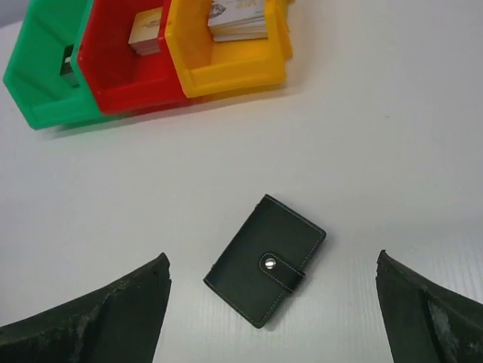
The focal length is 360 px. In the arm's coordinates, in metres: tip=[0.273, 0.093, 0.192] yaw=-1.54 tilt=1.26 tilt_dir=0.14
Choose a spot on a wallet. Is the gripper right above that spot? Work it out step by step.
Wallet: pixel (262, 263)
Where the gripper would land: (345, 314)
Error right in the image ~ -0.068 m
Error up in the image ~ 0.045 m
Image right, in the arm's axes = (cos(yaw), sin(yaw)) = (cos(-1.54), sin(-1.54)) = (0.031, -1.000)
Image up, in the arm's axes = (-sin(yaw), cos(yaw)) = (1.000, 0.031)
Move = error right * image right + error up * image up = -0.068 * (0.031, -1.000) + 0.045 * (1.000, 0.031) = (0.043, 0.069) m
Goal = tip + move = (0.273, 0.093) + (0.043, 0.069) = (0.316, 0.162) m
Length of the move = sqrt(0.043**2 + 0.069**2) = 0.081 m
Lined up (within 0.02 m)? 0.081 >= 0.02, so no
